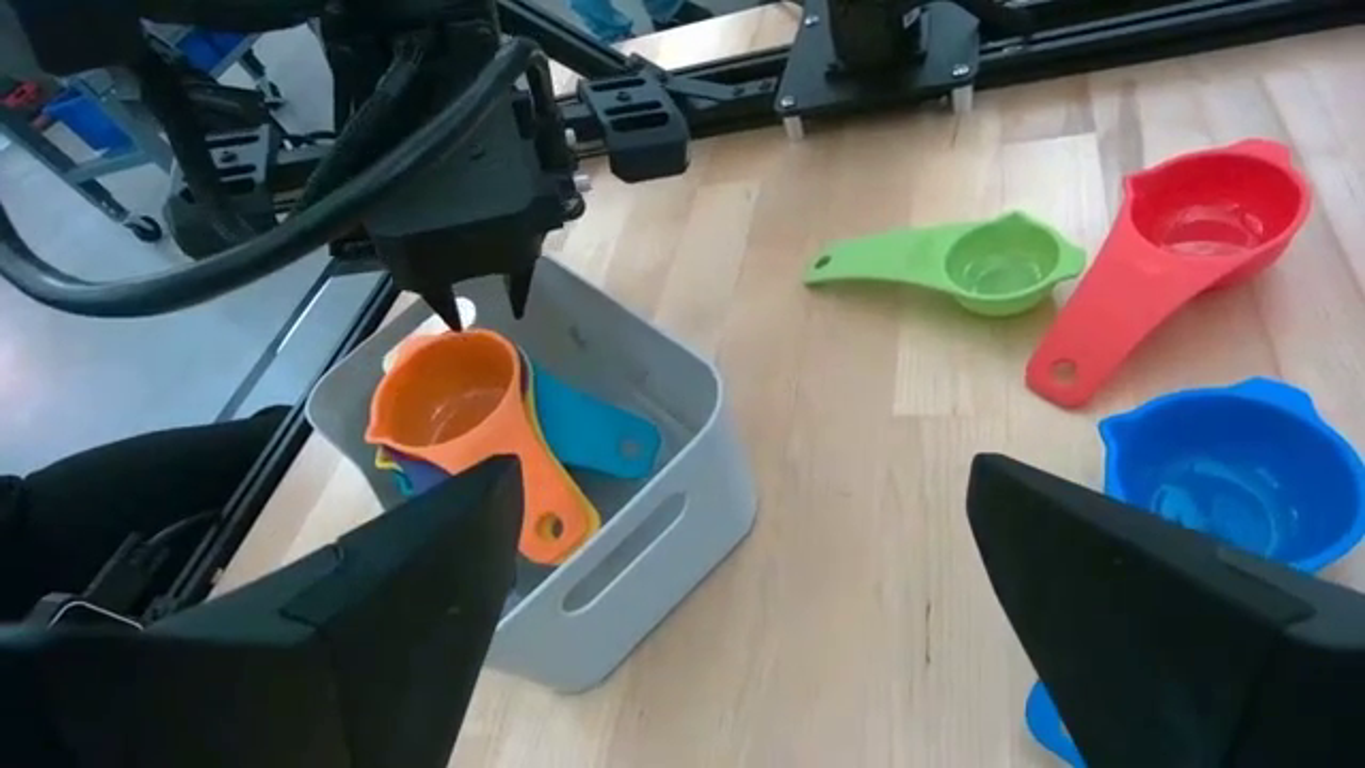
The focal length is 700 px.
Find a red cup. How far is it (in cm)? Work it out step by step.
Pixel: (1195, 225)
Endpoints: (1037, 345), (1288, 151)
Apparent size = √((1288 − 1037)² + (345 − 151)²) = 317 px
Real size ≈ 12.6 cm
Depth = focal length × real size / apparent size = 700 × 12.6 / 317 = 27.8 cm
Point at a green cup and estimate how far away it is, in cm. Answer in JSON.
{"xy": [962, 269], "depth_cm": 33.1}
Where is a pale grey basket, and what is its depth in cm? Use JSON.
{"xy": [664, 481], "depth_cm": 23.6}
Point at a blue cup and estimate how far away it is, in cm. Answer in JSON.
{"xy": [1206, 470], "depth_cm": 24.2}
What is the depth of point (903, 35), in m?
0.430
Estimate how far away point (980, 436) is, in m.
0.290
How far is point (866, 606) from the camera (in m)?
0.263
